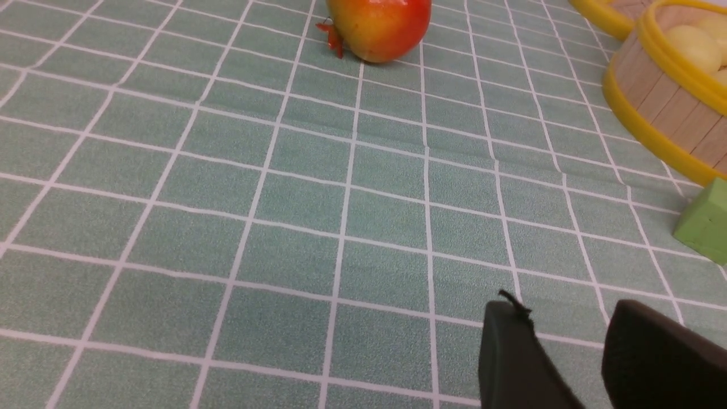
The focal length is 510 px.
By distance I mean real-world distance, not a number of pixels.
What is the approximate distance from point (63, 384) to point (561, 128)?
36.0cm

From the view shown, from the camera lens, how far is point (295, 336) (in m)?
0.22

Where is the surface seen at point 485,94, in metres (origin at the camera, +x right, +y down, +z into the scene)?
(0.094, -0.093, 0.406)

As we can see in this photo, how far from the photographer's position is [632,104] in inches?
16.58

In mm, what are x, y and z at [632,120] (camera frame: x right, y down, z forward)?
(216, -74, 420)

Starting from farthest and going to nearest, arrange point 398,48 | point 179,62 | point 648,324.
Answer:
point 398,48
point 179,62
point 648,324

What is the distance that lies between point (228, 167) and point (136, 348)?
0.11 metres

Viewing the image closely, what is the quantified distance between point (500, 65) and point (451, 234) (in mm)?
221

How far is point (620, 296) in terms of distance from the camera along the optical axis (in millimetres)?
290

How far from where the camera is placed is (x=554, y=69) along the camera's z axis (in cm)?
46.7

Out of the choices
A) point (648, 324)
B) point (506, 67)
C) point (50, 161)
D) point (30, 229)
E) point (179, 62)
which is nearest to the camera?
point (648, 324)

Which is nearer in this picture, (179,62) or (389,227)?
(389,227)

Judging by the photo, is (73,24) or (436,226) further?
(73,24)

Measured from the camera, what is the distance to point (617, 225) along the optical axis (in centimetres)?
33.4

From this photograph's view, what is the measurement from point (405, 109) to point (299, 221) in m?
0.14

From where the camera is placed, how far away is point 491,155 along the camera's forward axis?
1.156ft

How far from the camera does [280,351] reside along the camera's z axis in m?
0.22

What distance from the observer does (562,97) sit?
434 mm

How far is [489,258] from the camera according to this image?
0.28 meters

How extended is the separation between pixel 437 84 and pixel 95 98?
0.777 ft

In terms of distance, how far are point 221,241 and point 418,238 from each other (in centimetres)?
10.4

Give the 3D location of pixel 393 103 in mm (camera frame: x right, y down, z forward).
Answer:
(19, -77, 366)

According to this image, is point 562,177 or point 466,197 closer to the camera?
point 466,197
